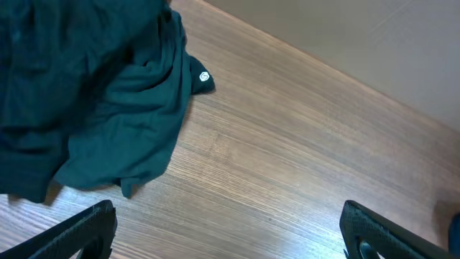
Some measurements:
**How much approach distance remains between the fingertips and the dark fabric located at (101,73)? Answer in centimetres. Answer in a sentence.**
The gripper's remaining advance to be level with the dark fabric located at (101,73) is 24.9 cm.

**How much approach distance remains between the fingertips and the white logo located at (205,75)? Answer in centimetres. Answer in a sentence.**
The gripper's remaining advance to be level with the white logo located at (205,75) is 37.5 cm.

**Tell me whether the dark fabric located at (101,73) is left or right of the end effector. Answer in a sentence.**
The dark fabric located at (101,73) is positioned to the gripper's left.

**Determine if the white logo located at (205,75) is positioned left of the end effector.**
yes

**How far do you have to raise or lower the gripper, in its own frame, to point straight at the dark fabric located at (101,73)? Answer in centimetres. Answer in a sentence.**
The up/down offset of the dark fabric located at (101,73) from the tool axis, in the gripper's own frame, is 0.2 cm up.

